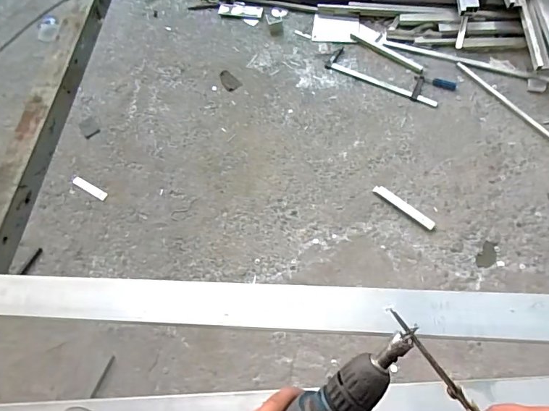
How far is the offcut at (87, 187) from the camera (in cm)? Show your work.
Endpoints: (73, 178), (106, 198)
Actual size ≈ 14.0 cm
Size in pixels = √((106 − 73)² + (198 − 178)²) = 39 px
Focal length ≈ 410 px
Distance from the camera = focal length × actual size / size in pixels = 410 × 14.0 / 39 = 147.2 cm
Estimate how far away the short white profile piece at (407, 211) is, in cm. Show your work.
Endpoints: (374, 186), (434, 228)
Actual size ≈ 25.0 cm
Size in pixels = √((434 − 374)² + (228 − 186)²) = 73 px
Distance from the camera = focal length × actual size / size in pixels = 410 × 25.0 / 73 = 140.4 cm
